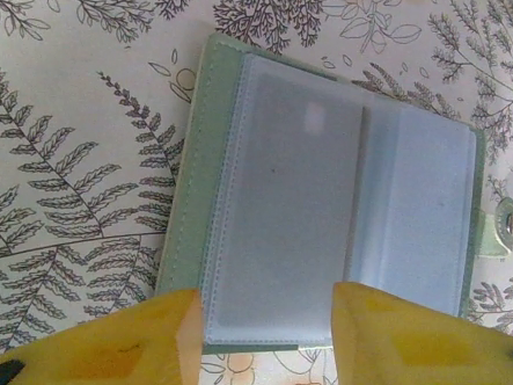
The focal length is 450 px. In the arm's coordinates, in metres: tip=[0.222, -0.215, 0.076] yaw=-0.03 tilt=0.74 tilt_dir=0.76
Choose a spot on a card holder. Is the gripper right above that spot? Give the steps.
Card holder: pixel (323, 200)
Going straight down, the gripper lands at: (170, 261)
Offset right in the picture ≈ 0.059 m
Offset up in the picture ≈ 0.016 m
Picture right, in the arm's axes = (cos(yaw), sin(yaw)) = (cos(-0.03), sin(-0.03)) = (1.000, -0.030)
Picture up, in the arm's axes = (-sin(yaw), cos(yaw)) = (0.030, 1.000)
Move = offset right × picture right + offset up × picture up = 0.059 × (1.000, -0.030) + 0.016 × (0.030, 1.000) = (0.059, 0.014) m
Goal = tip + move = (0.222, -0.215) + (0.059, 0.014) = (0.281, -0.201) m
Length of the move = √(0.059² + 0.014²) = 0.061 m
Lined up (within 0.02 m)? 0.061 ≥ 0.02, so no
